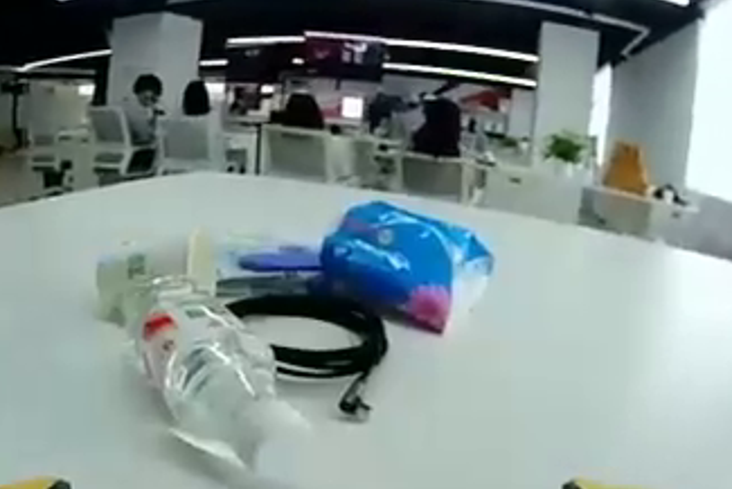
1. To centre the bottle located at 210,370 by extending the frame, which side should I extend, left or right?
[1] left
[2] right
1
2. Suppose the bottle located at 210,370 gets nudged to the right in the picture; would it end up more centred?
[1] no
[2] yes
2
